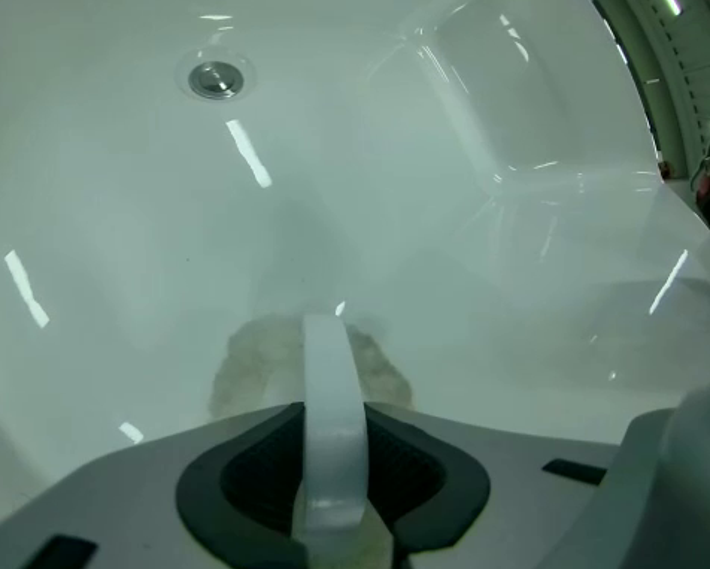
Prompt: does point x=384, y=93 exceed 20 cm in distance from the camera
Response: Yes.

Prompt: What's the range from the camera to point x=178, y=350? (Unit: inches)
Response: Approximately 8 in.

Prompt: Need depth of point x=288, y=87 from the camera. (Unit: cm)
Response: Approximately 28 cm.

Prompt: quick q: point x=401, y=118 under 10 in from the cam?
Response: No.

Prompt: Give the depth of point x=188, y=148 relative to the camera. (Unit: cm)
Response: Approximately 21 cm.

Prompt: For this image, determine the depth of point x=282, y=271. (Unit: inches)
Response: Approximately 11 in.

